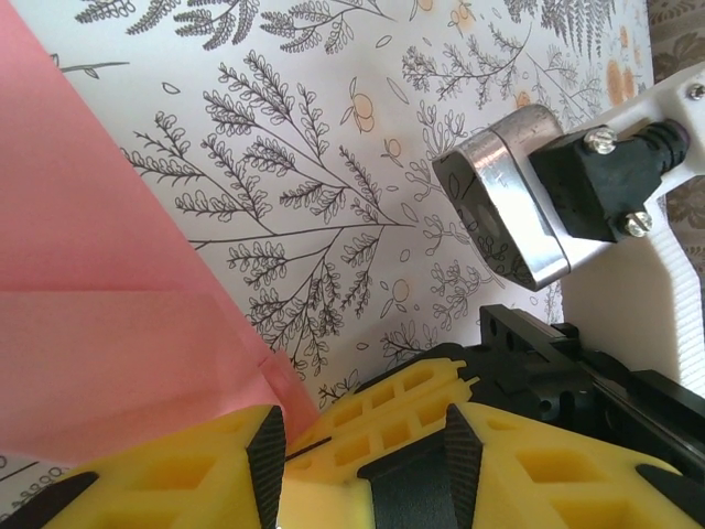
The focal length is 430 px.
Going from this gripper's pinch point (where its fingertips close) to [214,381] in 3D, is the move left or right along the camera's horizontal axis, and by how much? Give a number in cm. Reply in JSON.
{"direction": "left", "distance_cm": 3.8}

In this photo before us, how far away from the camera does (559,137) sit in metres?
0.096

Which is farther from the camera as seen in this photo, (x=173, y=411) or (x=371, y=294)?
(x=371, y=294)

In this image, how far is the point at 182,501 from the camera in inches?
2.21

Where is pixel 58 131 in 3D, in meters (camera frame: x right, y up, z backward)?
(-0.064, 0.029, -0.091)

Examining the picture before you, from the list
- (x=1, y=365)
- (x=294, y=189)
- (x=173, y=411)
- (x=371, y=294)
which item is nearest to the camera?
(x=1, y=365)

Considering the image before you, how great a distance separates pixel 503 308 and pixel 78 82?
0.478 feet

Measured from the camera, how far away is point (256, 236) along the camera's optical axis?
124 mm

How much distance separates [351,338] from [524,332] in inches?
2.22

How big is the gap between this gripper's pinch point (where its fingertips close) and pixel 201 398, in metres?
0.042

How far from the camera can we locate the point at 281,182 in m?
0.130

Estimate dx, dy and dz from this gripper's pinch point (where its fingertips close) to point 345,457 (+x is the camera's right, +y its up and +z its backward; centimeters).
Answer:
(-0.5, -1.6, -1.8)

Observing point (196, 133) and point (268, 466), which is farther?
point (196, 133)

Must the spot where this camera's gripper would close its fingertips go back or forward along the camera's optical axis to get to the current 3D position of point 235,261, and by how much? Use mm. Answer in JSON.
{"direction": "forward", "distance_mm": 26}

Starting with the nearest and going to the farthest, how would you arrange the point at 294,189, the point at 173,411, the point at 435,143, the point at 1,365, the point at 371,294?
the point at 1,365
the point at 173,411
the point at 294,189
the point at 371,294
the point at 435,143

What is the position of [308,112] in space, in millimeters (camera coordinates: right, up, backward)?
(-15, 49, -138)

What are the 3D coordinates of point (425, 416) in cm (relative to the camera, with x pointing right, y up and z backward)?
(1.8, -3.9, -11.1)

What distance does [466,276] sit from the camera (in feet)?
0.647

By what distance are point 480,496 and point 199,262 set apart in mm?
84

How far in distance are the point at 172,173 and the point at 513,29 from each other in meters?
0.212

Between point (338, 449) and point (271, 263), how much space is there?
0.181ft

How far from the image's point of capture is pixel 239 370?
0.386 feet

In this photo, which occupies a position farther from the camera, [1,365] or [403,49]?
[403,49]

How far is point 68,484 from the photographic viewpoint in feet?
0.197

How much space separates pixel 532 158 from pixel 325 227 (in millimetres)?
69

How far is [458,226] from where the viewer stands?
0.636 feet

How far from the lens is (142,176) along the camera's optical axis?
0.339 feet
